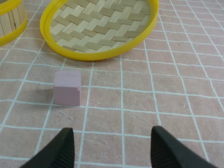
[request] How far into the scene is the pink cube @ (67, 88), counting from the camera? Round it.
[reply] 26cm.
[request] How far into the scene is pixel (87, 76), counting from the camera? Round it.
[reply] 33cm.
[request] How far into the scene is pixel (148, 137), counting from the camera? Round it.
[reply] 26cm.
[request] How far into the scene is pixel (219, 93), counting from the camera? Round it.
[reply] 33cm.
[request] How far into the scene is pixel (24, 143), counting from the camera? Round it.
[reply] 24cm.
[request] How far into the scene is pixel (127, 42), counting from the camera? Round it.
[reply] 36cm.
